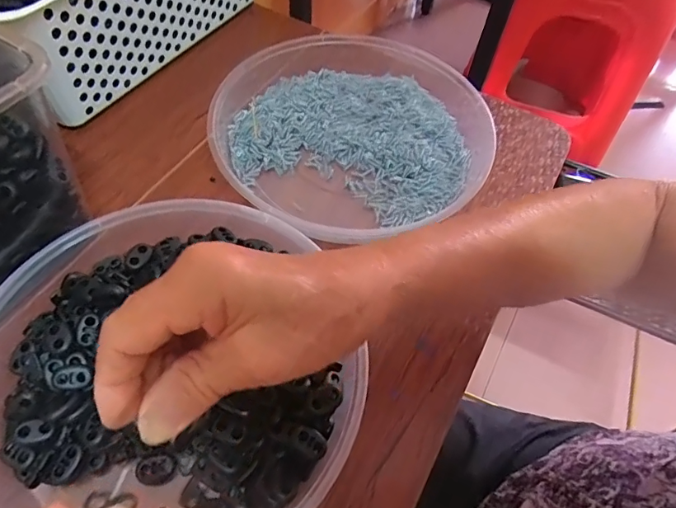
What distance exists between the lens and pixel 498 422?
407mm

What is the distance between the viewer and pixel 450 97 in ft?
1.467

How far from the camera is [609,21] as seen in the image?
2.735ft

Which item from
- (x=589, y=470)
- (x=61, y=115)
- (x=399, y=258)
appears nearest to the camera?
(x=399, y=258)

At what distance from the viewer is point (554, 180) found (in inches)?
16.54

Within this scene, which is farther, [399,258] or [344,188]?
[344,188]

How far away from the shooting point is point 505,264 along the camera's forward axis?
0.236 meters

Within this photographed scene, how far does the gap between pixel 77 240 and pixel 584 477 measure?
361 millimetres

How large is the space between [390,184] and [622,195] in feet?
0.584

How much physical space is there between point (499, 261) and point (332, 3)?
1763mm

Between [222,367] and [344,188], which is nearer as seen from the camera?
[222,367]

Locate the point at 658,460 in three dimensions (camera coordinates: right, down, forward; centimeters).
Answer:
(20.2, 13.0, 29.0)

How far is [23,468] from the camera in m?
0.254

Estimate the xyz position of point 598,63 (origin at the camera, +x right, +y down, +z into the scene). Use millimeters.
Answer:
(586, -430, 1037)

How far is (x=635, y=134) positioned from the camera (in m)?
1.564

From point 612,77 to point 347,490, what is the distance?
1.080 meters

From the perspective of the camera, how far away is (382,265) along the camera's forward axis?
202 mm

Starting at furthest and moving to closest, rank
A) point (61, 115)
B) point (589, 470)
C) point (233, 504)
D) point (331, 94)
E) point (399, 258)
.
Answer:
point (331, 94) > point (61, 115) > point (589, 470) > point (233, 504) > point (399, 258)

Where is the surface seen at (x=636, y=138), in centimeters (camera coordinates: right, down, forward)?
(103.0, -39.9, 158.5)

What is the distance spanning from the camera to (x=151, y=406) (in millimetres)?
182

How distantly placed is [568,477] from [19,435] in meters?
0.331

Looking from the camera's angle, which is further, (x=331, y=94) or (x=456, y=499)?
(x=331, y=94)

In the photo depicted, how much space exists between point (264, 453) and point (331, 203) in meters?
0.198
